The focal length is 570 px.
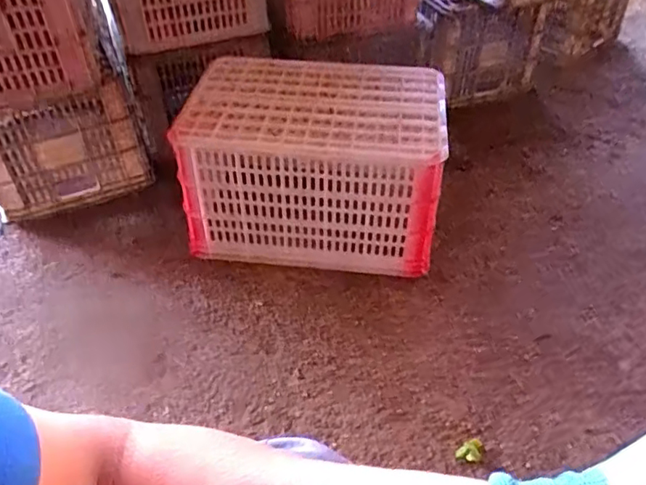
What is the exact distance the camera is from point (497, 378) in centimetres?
99.1

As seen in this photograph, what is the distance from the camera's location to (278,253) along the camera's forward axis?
1181 mm

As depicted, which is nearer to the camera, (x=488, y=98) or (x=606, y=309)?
(x=606, y=309)

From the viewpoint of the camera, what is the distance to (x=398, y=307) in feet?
3.667

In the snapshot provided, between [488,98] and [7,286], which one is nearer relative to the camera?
[7,286]

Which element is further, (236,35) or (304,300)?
(236,35)

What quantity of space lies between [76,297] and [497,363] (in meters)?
0.826

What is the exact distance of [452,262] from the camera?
47.18 inches

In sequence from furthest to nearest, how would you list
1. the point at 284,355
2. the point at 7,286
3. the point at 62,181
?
the point at 62,181 > the point at 7,286 > the point at 284,355

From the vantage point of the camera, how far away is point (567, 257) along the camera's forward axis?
1.216 meters

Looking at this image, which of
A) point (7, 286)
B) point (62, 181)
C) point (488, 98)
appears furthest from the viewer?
point (488, 98)

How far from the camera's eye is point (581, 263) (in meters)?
1.200

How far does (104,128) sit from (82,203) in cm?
18.0

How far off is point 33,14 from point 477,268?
98.2 cm

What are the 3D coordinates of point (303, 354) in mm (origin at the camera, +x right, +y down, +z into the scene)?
(-36, 201, 1025)

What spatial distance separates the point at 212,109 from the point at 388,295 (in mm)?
501

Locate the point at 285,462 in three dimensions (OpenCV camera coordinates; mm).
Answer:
(-20, 116, 300)

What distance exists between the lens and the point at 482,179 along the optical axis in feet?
4.511

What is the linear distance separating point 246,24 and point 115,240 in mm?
586

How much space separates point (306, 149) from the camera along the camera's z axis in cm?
103.3

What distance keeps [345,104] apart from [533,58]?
0.798 metres

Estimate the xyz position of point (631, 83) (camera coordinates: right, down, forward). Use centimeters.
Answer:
(97.8, -50.6, 181.7)

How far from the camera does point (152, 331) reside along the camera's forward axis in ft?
3.546
